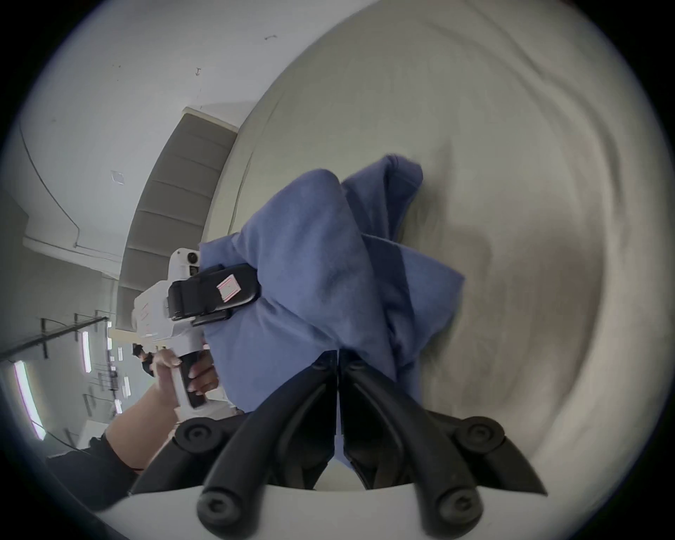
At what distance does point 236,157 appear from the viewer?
0.571 metres

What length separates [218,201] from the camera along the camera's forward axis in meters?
0.591

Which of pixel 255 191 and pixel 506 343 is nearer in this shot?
pixel 506 343

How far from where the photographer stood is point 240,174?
1.373 feet

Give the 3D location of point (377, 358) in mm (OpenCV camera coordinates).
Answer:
(20, 44, 92)

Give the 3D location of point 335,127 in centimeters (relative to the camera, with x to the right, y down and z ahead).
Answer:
(-0.2, -14.9, 17.4)

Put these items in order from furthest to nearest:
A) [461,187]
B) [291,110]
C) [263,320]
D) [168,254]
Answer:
[168,254] > [291,110] > [263,320] > [461,187]

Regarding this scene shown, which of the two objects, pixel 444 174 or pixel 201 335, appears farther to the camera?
pixel 201 335

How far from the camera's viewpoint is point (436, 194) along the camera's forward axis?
97 mm

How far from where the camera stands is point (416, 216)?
0.347 feet

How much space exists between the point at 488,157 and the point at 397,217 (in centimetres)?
6.6

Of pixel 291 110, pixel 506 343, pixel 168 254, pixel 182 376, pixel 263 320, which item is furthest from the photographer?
pixel 168 254

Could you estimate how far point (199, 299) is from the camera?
6.23 inches

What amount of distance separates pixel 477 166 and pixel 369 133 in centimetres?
9.6

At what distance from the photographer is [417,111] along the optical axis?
0.109m

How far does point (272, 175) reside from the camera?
0.856ft

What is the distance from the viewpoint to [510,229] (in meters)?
0.069

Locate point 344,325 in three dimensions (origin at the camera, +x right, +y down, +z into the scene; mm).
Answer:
(3, 27, 97)

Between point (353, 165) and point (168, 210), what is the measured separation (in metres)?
0.912

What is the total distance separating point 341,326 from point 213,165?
3.590 ft

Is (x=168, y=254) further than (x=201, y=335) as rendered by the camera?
Yes

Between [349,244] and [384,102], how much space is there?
0.468 ft

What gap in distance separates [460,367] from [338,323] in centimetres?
6.6
